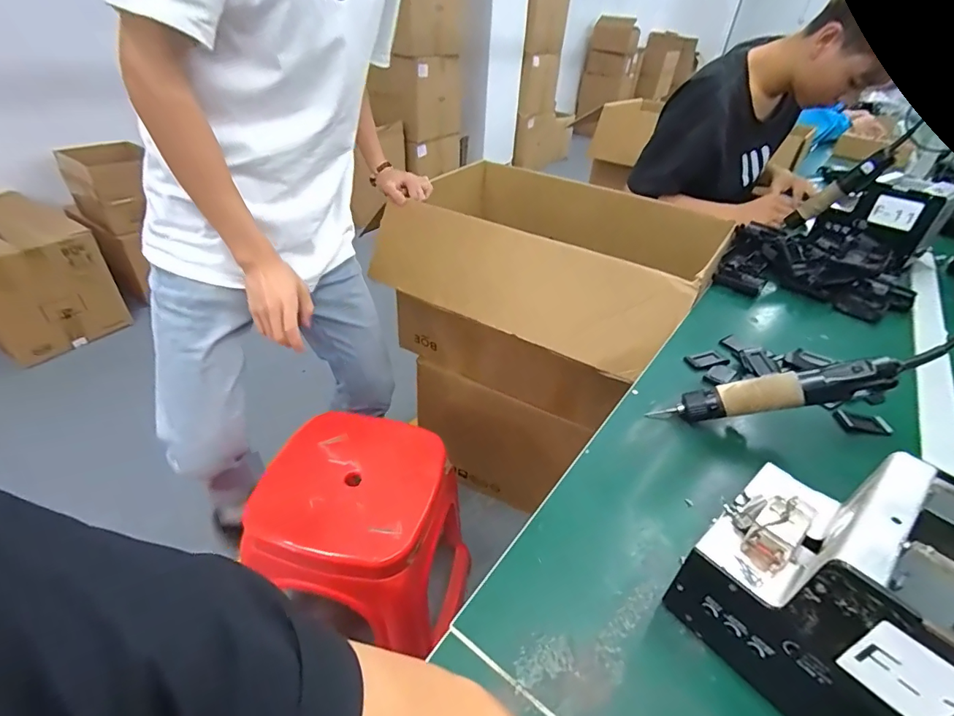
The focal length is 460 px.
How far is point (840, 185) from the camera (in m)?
0.886
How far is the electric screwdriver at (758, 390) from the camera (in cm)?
48.5
